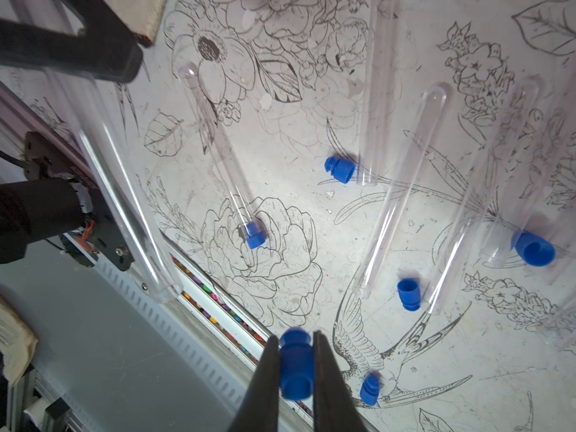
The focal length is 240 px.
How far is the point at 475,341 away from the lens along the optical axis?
0.607 feet

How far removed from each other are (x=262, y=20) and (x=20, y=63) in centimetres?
15.5

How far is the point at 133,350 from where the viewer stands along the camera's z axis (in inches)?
14.59

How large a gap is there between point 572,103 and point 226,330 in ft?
1.099

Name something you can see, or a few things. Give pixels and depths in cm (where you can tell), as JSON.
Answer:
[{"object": "clear test tube", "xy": [121, 179]}, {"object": "blue stopper", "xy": [296, 370], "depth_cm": 8.4}, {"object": "table", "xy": [292, 94], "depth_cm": 18.9}]

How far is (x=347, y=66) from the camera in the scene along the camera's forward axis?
0.169 m

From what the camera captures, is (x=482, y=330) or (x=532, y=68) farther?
(x=482, y=330)

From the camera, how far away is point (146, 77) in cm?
23.8

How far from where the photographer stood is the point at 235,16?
189 mm

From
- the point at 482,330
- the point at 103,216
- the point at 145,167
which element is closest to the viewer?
the point at 482,330

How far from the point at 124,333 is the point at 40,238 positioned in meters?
0.168

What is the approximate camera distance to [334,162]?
0.595 ft

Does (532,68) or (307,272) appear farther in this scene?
(307,272)

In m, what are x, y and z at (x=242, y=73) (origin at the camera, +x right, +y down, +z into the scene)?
(-0.037, -0.110, 0.199)

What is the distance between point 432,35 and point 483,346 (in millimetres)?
212

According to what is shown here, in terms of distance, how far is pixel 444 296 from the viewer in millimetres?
185

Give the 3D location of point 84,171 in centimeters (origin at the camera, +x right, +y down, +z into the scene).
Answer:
(-25.2, -5.1, 30.9)

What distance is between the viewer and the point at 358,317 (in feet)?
0.717
